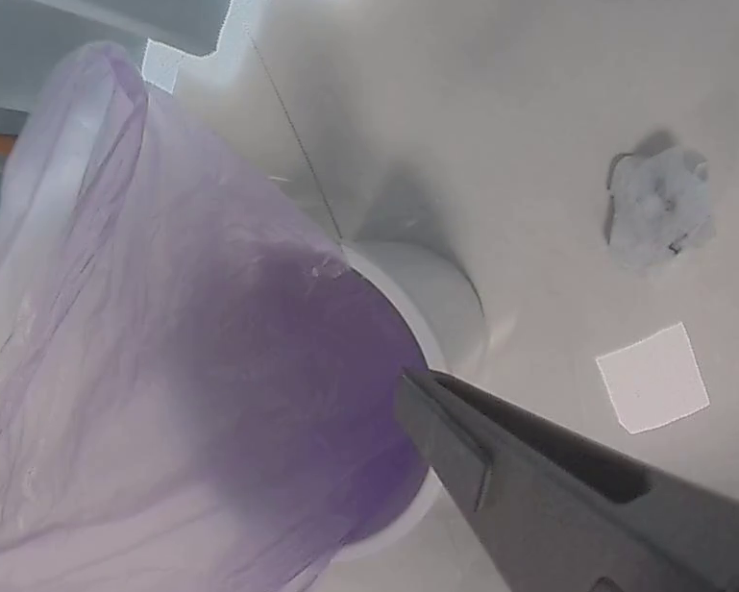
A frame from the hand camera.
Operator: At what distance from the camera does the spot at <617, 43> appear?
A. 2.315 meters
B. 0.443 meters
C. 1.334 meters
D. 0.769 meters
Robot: B
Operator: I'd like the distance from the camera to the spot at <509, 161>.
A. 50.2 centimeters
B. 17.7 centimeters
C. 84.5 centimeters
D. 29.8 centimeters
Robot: A
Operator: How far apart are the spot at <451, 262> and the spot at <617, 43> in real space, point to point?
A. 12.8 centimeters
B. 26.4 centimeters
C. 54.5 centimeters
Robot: B
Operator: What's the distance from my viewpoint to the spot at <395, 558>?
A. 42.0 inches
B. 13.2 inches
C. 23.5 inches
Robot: C
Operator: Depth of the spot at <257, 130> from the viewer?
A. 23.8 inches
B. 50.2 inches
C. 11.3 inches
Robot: A
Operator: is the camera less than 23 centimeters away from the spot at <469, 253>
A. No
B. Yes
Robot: A
